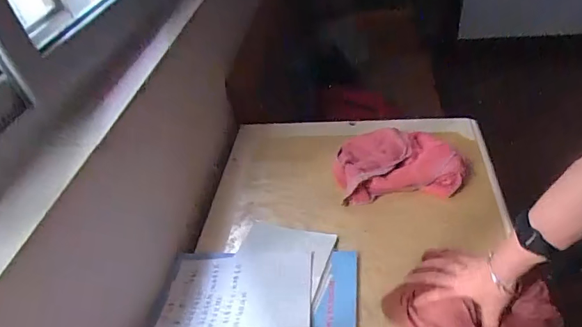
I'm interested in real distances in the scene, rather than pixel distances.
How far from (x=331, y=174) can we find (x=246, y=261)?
23.2 cm

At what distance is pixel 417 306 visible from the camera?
1.768 feet

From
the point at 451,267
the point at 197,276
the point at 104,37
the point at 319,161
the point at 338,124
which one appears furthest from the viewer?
the point at 338,124

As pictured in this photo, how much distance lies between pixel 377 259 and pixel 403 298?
3.84 inches

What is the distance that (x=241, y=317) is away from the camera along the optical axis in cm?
57.1

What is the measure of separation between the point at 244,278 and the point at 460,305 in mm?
311

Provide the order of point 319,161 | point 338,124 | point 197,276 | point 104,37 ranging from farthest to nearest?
point 338,124
point 319,161
point 104,37
point 197,276

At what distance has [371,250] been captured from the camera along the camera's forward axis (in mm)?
654

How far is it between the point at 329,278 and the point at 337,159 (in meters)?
0.259

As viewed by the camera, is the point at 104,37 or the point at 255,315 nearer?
the point at 255,315

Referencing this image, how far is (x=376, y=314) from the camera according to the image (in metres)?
0.560

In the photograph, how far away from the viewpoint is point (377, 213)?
2.361ft

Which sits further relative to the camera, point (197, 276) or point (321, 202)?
point (321, 202)

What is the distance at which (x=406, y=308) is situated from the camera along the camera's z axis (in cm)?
54.3

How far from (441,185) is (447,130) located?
190 millimetres

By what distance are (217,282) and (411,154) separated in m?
0.414

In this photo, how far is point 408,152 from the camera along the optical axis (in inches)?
30.67

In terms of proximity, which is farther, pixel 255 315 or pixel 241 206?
pixel 241 206

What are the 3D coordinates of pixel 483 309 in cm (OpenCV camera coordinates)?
(24.9, 18.8, 50.3)

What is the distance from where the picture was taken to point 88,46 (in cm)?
71.9

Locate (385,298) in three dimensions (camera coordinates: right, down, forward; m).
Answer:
(0.132, 0.187, 0.562)

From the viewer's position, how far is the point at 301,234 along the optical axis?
0.686 meters

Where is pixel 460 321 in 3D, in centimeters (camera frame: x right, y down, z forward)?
(22.0, 20.5, 50.8)
